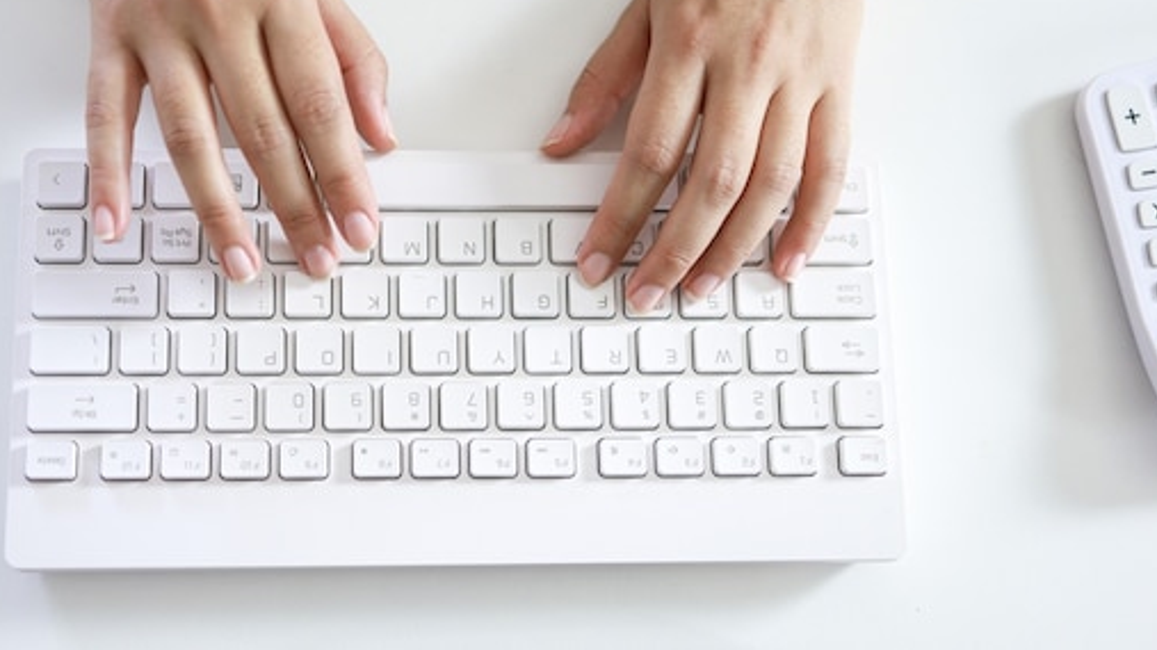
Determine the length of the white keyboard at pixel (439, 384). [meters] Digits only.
0.288

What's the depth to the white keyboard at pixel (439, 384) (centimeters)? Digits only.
51.1

